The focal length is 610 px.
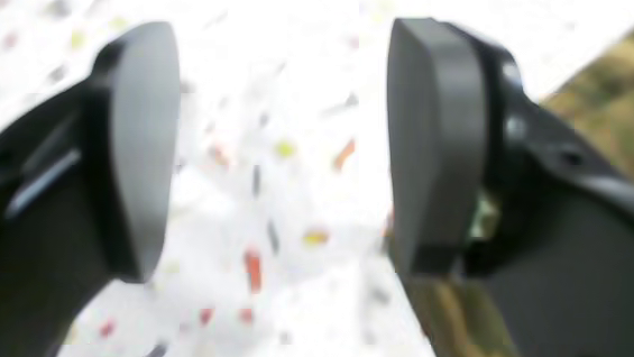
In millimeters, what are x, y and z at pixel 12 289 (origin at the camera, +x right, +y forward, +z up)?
(-37, 75, -13)

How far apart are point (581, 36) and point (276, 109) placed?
0.147 m

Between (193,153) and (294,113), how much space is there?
0.053 m

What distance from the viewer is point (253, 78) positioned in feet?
0.974

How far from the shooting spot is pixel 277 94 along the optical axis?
0.295 meters

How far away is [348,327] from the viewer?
28.2 cm

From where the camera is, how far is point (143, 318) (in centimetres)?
29.2

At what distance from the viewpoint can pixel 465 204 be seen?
9.2 centimetres

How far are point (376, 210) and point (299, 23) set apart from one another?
9.9 cm

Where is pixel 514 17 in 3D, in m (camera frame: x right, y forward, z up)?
(0.094, 0.287, 0.077)

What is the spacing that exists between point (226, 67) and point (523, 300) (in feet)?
0.764

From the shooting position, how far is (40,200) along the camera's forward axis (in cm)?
7.9

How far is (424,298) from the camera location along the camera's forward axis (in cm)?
27.7

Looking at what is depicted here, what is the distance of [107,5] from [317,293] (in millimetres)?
182

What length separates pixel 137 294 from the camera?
29.3 cm

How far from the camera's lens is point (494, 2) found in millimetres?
288

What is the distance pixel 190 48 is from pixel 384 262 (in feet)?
0.462

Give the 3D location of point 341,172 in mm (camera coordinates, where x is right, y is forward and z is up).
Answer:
(11, 288, 4)
